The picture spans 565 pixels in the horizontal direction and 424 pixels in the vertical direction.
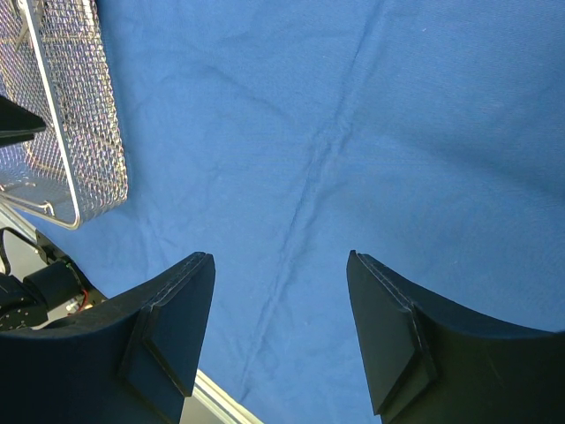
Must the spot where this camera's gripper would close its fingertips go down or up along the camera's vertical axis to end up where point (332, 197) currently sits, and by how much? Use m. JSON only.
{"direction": "up", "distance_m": 0.028}

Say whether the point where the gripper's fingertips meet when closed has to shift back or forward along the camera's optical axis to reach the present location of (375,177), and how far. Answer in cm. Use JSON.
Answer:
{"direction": "forward", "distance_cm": 8.1}

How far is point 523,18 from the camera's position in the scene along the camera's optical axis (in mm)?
163

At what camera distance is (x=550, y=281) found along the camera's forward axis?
0.644ft

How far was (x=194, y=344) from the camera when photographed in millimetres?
120

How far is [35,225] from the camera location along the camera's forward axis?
22.35 inches

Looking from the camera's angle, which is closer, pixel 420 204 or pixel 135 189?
pixel 420 204

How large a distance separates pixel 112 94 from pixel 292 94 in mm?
201

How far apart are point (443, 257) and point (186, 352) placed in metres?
0.18

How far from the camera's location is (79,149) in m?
0.32

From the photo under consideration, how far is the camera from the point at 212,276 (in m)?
0.15

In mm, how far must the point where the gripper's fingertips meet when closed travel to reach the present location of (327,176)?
114

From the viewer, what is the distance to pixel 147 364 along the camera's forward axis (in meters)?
0.08

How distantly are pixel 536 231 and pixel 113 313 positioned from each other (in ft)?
0.70

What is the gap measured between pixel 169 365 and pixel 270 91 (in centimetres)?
20.1

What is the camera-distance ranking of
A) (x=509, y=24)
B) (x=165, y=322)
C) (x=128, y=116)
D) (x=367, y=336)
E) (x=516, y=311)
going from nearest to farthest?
(x=165, y=322) → (x=367, y=336) → (x=509, y=24) → (x=516, y=311) → (x=128, y=116)

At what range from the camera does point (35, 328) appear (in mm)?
464

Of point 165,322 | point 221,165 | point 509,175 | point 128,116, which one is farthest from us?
point 128,116

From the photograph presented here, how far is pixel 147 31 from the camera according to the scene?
11.37 inches

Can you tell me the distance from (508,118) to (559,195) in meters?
0.05

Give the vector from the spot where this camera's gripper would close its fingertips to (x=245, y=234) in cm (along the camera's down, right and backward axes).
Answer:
(0.3, -2.8, -16.4)

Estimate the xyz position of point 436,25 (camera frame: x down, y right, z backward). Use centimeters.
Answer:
(-9.8, 8.2, -18.2)

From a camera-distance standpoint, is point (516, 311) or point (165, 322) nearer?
point (165, 322)

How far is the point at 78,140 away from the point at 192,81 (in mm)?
125

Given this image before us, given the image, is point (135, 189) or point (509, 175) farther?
point (135, 189)

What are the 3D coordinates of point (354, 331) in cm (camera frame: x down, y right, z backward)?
(10.0, 6.1, -28.7)

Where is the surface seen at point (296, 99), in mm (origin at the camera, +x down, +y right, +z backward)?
(-77, 11, -240)
